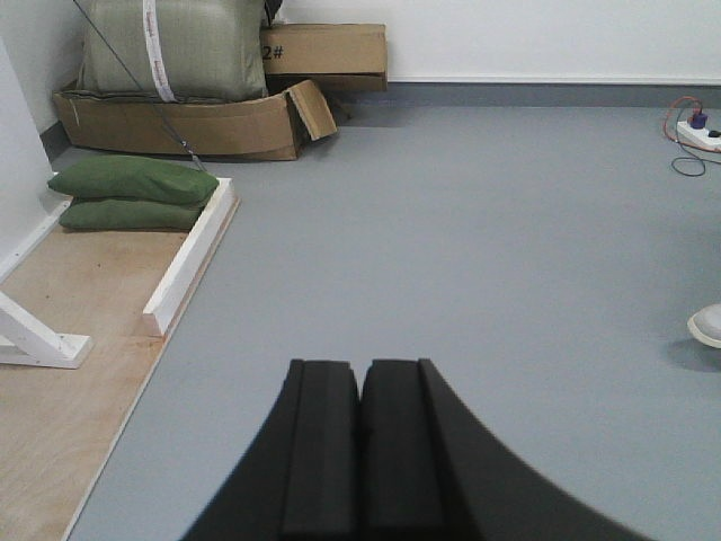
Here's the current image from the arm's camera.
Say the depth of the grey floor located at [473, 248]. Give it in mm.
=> 1667 mm
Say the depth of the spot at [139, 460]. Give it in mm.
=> 1123 mm
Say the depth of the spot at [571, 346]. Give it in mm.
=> 1344 mm
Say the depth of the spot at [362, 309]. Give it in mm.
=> 1462 mm
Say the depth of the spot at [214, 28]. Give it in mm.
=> 1895 mm
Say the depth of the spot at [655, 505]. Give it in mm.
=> 1023 mm
